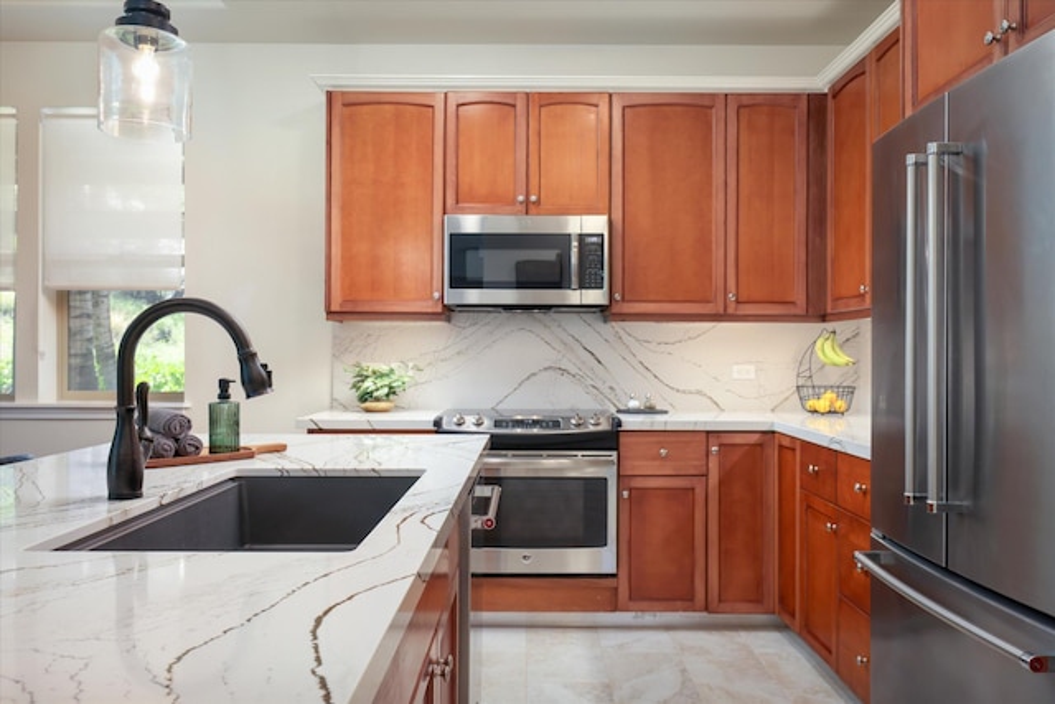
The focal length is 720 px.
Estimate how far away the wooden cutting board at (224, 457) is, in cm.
156.8
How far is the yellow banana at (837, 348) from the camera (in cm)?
326.2
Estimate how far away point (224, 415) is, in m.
1.629
